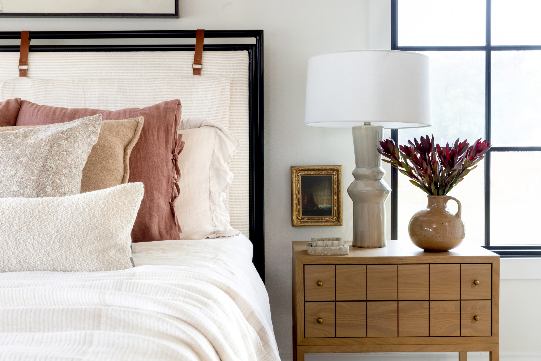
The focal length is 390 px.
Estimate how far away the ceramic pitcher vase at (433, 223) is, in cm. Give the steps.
Edge pixels: (408, 226), (464, 226)
Actual size ~ 21.1 cm
Apparent size = 464 - 408 = 56 px
Depth = focal length * actual size / apparent size = 390 * 21.1 / 56 = 146.9 cm
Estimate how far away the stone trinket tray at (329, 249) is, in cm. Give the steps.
Edge pixels: (307, 246), (348, 246)
Actual size ~ 15.5 cm
Apparent size = 348 - 307 = 41 px
Depth = focal length * actual size / apparent size = 390 * 15.5 / 41 = 147.4 cm
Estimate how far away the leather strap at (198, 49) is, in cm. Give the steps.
Edge pixels: (199, 29), (196, 75)
Actual size ~ 20.8 cm
Apparent size = sqrt((199 - 196)**2 + (75 - 29)**2) = 46 px
Depth = focal length * actual size / apparent size = 390 * 20.8 / 46 = 176.3 cm
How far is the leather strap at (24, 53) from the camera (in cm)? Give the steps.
Edge pixels: (26, 30), (22, 76)
Actual size ~ 20.8 cm
Apparent size = sqrt((26 - 22)**2 + (76 - 30)**2) = 46 px
Depth = focal length * actual size / apparent size = 390 * 20.8 / 46 = 176.3 cm
